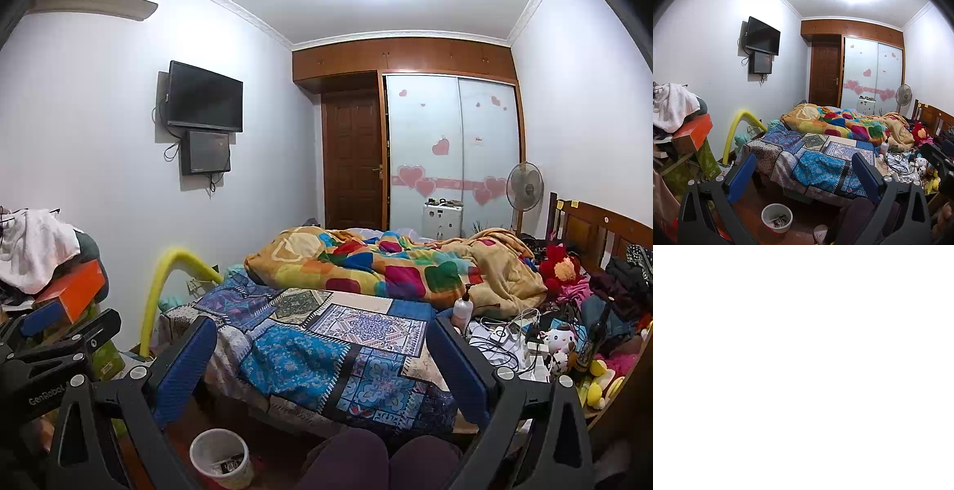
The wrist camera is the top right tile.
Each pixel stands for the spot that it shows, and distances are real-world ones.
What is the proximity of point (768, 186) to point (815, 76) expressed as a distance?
3024 mm

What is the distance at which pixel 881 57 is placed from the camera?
1.947m

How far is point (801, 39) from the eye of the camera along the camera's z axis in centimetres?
243.3

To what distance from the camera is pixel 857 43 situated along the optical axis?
203.4cm

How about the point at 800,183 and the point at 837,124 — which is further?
the point at 837,124

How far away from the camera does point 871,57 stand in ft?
6.655

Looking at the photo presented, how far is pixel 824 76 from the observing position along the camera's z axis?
10.155ft

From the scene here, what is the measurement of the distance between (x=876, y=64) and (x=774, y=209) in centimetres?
298.9

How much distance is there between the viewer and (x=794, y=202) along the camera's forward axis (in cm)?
82.2

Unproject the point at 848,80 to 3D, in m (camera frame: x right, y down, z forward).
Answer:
(1.005, -0.916, 2.384)

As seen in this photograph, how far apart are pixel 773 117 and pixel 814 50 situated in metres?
2.352

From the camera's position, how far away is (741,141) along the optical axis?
1065 mm

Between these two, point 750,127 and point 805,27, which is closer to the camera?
point 750,127

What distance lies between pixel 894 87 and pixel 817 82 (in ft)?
6.894

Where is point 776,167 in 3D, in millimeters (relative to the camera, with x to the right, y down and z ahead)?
(-152, 253, 621)

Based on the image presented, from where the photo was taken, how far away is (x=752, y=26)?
968 millimetres

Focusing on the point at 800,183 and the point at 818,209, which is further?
the point at 818,209

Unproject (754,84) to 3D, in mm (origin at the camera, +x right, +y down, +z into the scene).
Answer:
(-665, -514, 1441)

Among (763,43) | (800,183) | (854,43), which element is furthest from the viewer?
(854,43)

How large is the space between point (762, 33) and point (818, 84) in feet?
7.494

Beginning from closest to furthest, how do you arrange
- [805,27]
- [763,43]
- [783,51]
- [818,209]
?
[818,209] < [763,43] < [783,51] < [805,27]

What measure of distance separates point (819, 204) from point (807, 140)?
0.561 meters

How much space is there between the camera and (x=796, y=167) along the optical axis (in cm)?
62.6
